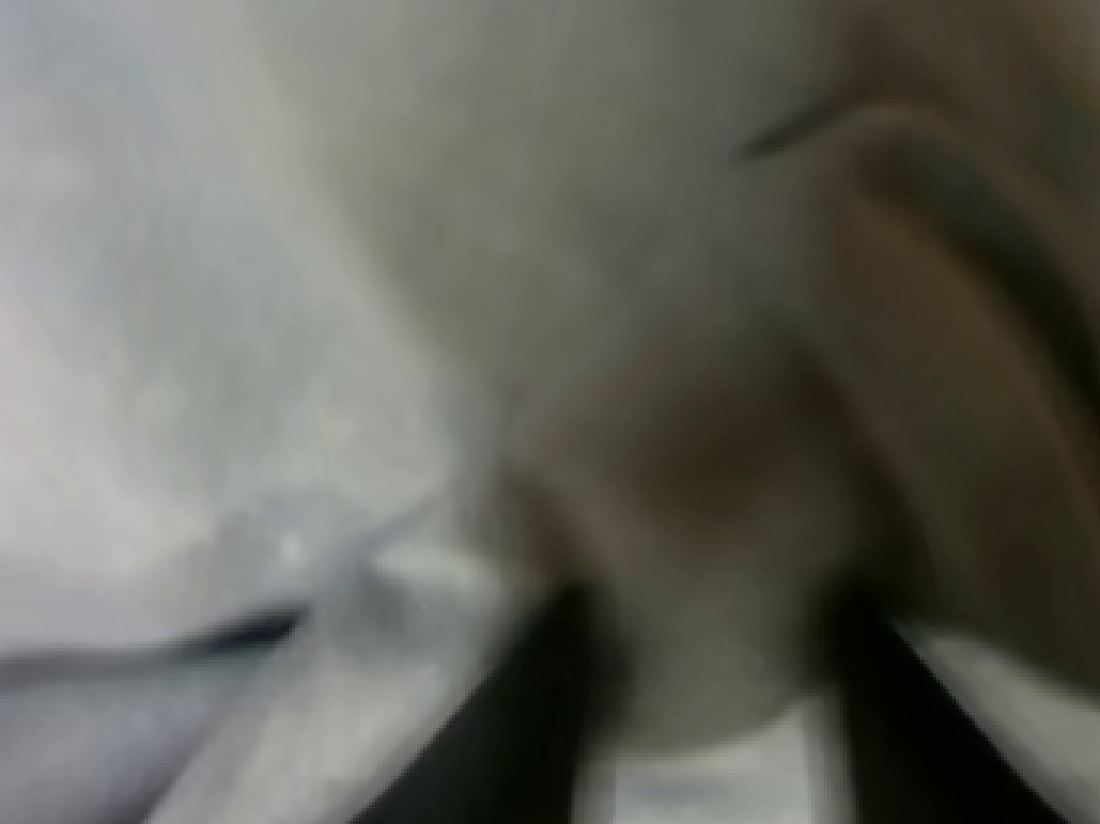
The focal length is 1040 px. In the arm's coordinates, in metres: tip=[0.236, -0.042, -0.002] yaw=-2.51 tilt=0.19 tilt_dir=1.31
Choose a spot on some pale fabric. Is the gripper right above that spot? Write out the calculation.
Pale fabric: pixel (752, 424)
Where the gripper would land: (714, 603)
Error right in the picture ~ 0.002 m
Error up in the picture ~ 0.020 m
Picture right, in the arm's axes = (cos(yaw), sin(yaw)) = (cos(-2.51), sin(-2.51)) = (-0.807, -0.590)
Picture up, in the arm's axes = (-sin(yaw), cos(yaw)) = (0.590, -0.807)
Move = error right * picture right + error up * picture up = 0.002 * (-0.807, -0.590) + 0.020 * (0.590, -0.807) = (0.010, -0.017) m
New position = tip + move = (0.236, -0.042) + (0.010, -0.017) = (0.246, -0.059) m
Length of the move = sqrt(0.010**2 + (-0.017)**2) = 0.01972 m
Lined up (within 0.02 m)? 0.01972 < 0.02, so yes
